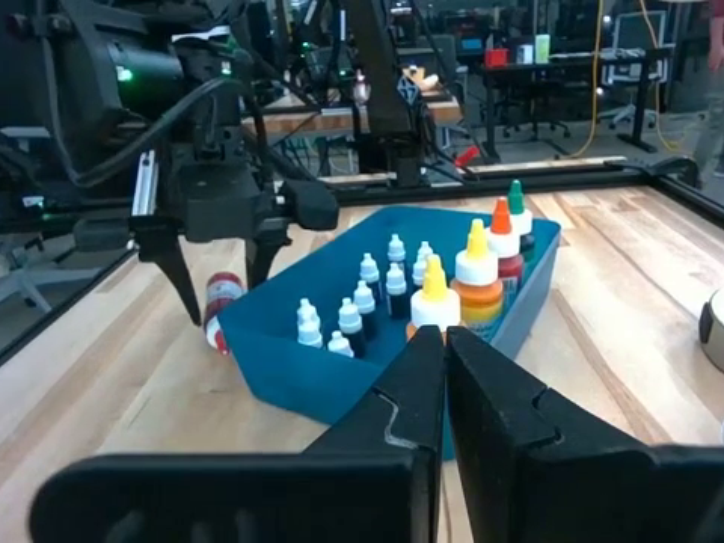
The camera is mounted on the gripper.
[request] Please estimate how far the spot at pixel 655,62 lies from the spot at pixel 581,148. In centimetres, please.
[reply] 92.8 centimetres
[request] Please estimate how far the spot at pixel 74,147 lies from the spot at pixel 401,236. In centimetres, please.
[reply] 28.8 centimetres
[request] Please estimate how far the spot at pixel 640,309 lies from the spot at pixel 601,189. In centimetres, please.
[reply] 35.2 centimetres
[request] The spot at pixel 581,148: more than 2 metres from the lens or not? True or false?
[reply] True
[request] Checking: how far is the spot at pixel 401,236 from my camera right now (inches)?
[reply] 19.3 inches
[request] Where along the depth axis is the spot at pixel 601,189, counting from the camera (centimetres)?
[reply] 69.9 centimetres
